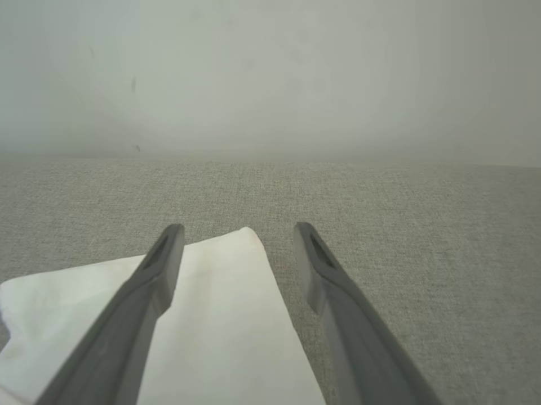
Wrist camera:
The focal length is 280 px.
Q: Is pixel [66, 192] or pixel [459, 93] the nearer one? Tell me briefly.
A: It's pixel [66, 192].
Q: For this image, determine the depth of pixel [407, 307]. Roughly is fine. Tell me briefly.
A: 5 inches or so.
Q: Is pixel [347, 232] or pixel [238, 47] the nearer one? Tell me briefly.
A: Looks like pixel [347, 232].
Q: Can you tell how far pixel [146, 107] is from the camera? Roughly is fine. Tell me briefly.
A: Maybe 12 inches.
